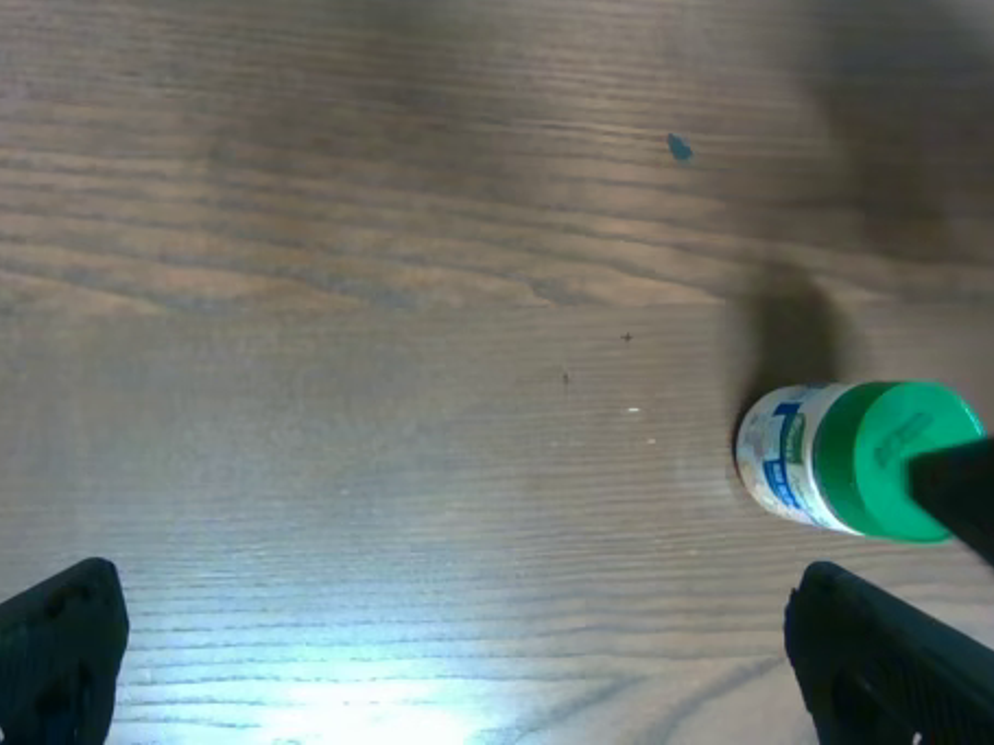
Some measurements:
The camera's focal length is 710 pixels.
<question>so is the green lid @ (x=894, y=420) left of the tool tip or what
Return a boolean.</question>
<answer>False</answer>
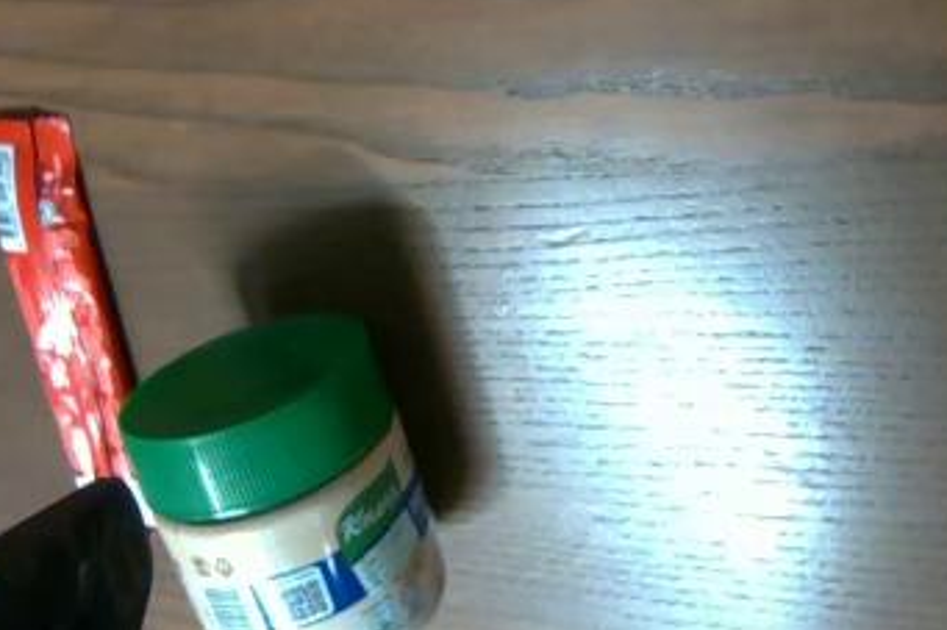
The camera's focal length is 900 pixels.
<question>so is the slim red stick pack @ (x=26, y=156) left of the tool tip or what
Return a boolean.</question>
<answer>True</answer>
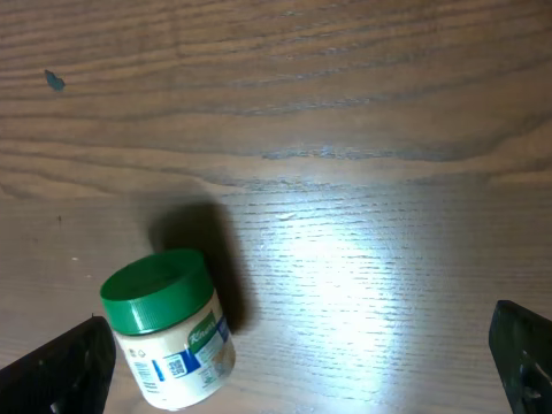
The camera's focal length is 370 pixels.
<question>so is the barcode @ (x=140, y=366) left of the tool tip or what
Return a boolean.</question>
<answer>True</answer>
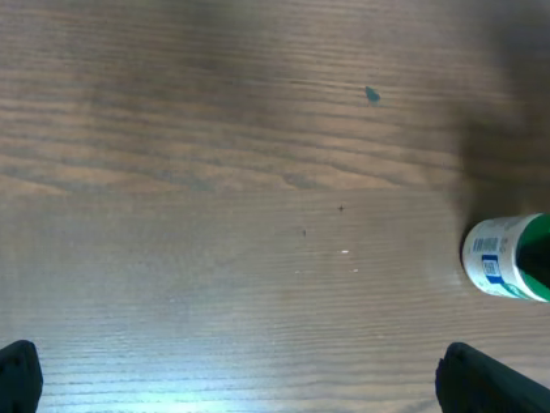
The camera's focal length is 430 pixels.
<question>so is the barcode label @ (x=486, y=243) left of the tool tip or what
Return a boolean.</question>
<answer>False</answer>
